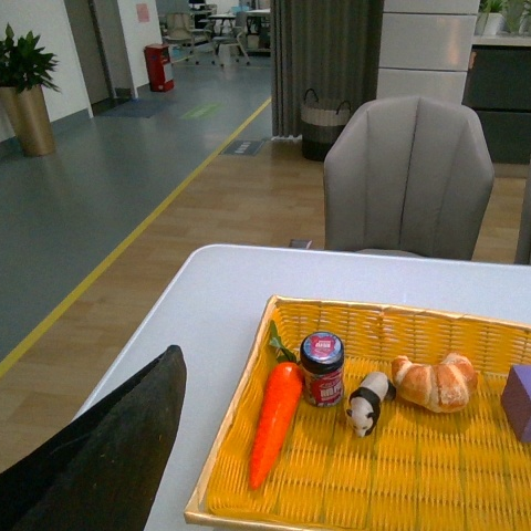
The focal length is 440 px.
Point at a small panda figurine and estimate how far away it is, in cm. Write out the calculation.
Pixel: (376, 387)
Edge pixels: (353, 392), (379, 410)
Apparent size = √((379 - 353)² + (410 - 392)²) = 32 px
Physical size ≈ 3.3 cm
Depth = focal length · physical size / apparent size = 440 · 3.3 / 32 = 45.4 cm
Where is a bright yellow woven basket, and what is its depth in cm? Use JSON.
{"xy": [430, 470], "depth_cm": 43.0}
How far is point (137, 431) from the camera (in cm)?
7.8
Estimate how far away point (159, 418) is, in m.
0.09
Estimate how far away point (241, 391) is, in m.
0.43
